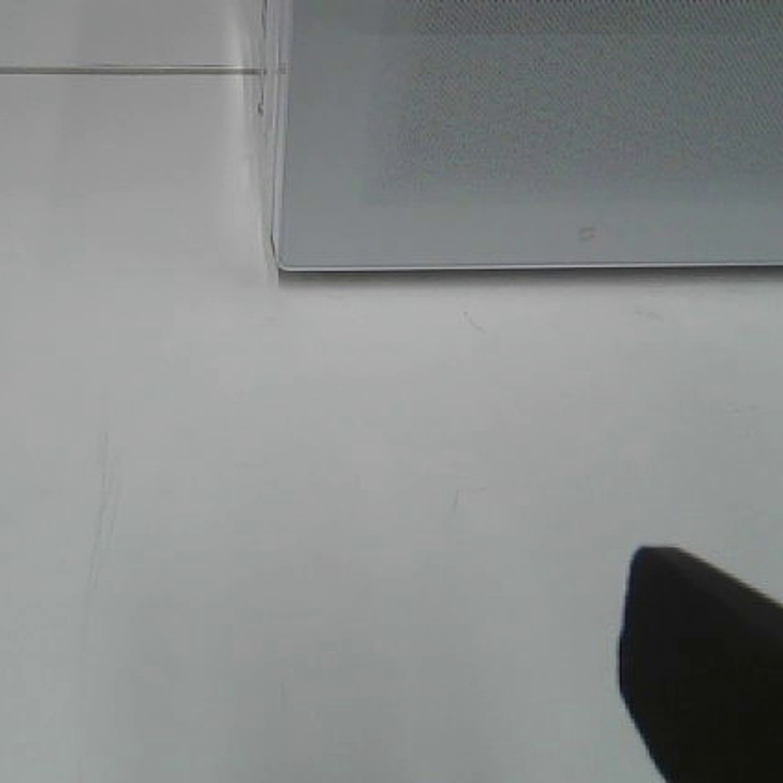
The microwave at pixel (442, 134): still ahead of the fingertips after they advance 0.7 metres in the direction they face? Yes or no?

no

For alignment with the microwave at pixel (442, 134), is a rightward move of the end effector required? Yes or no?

yes

